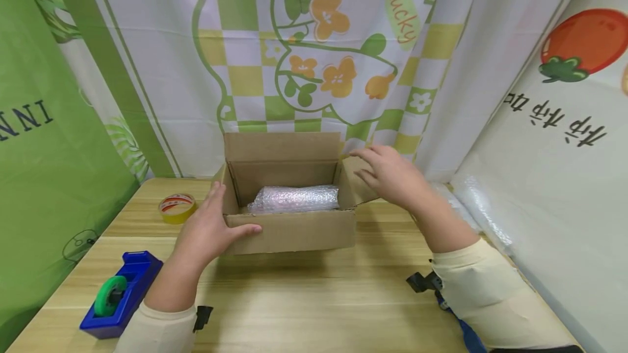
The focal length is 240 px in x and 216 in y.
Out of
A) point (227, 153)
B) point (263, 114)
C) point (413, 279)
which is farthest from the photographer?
point (263, 114)

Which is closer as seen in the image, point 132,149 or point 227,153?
point 227,153

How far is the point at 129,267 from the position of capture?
471 mm

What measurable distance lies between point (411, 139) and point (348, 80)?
265mm

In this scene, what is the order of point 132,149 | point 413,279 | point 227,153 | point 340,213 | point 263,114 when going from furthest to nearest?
1. point 132,149
2. point 263,114
3. point 227,153
4. point 340,213
5. point 413,279

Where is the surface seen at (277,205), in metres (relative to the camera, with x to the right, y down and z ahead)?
(-0.077, 0.078, 0.561)

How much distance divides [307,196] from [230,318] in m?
0.303

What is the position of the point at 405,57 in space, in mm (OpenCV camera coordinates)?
(200, -277, 498)

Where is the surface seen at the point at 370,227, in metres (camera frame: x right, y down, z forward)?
(0.164, 0.154, 0.642)

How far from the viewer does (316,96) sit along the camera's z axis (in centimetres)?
57.4

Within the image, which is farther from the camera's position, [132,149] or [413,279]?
[132,149]

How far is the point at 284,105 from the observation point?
58.4cm

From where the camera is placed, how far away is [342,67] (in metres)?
0.548

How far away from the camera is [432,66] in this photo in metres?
0.546

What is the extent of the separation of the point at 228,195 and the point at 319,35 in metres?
0.432

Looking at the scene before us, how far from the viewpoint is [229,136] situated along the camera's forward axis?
0.510 meters

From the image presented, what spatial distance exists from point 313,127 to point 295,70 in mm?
169

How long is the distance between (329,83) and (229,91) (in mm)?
235

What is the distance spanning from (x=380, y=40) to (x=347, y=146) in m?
0.282

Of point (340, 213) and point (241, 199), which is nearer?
point (340, 213)

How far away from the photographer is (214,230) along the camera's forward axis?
0.376 metres

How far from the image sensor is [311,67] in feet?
1.708

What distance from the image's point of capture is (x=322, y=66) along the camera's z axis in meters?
0.521
